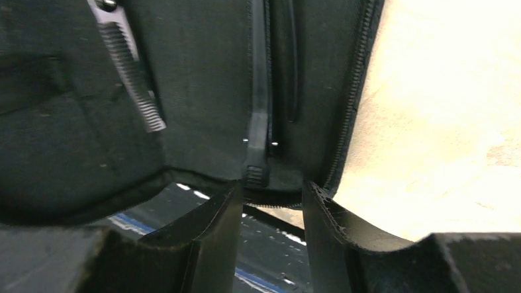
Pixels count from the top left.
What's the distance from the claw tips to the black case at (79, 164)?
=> approximately 9.6 centimeters
